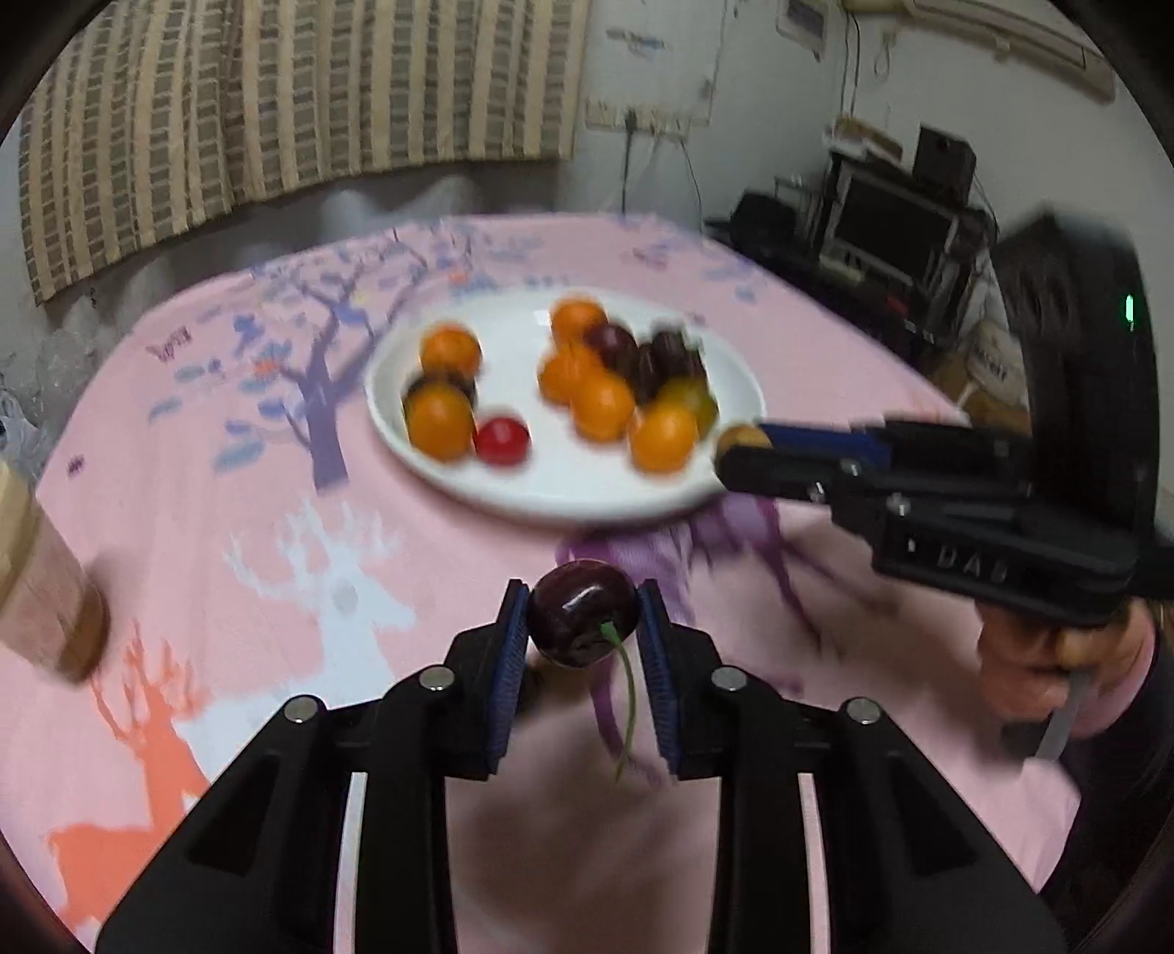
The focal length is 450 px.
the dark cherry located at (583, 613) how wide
In reality, the dark cherry located at (583, 613) is 3.0 centimetres wide.
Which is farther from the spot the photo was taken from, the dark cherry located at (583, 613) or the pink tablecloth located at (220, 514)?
Of the dark cherry located at (583, 613) and the pink tablecloth located at (220, 514), the one sitting further away is the pink tablecloth.
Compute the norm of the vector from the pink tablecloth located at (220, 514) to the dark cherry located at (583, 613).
distance from the pink tablecloth located at (220, 514) to the dark cherry located at (583, 613) is roughly 23.5 centimetres
